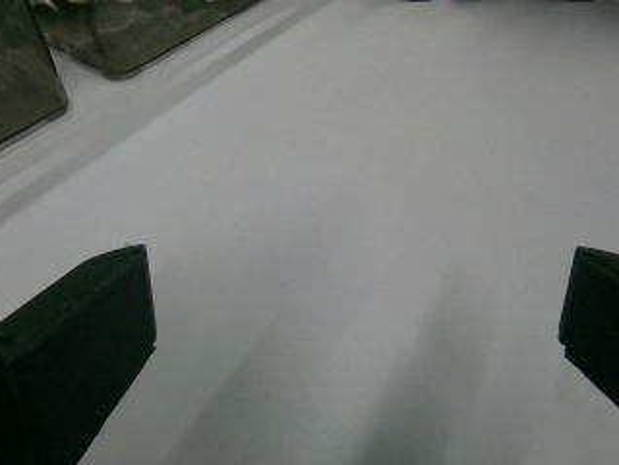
Measure the straight-line distance from the surface at (37, 200) to the surface at (53, 144). Use cm. A rough figure will do.
About 3 centimetres
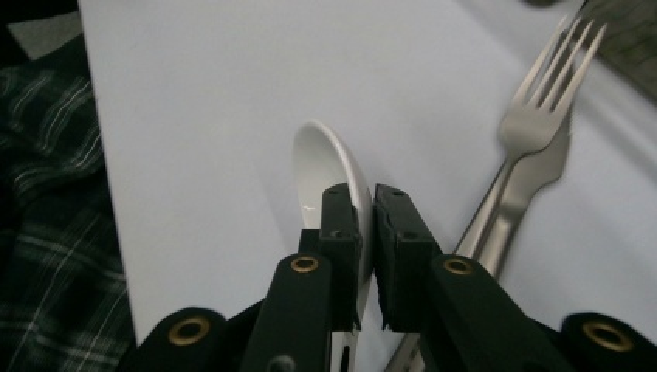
Measure the straight-line distance from the surface at (505, 87) to the surface at (73, 179). Use cm. A rough figure will do.
About 31 centimetres
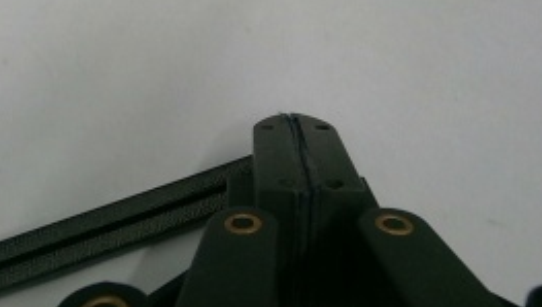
Measure the straight-line distance from the surface at (369, 258) to the surface at (260, 207). Use cm. A rough figure will do.
About 2 centimetres
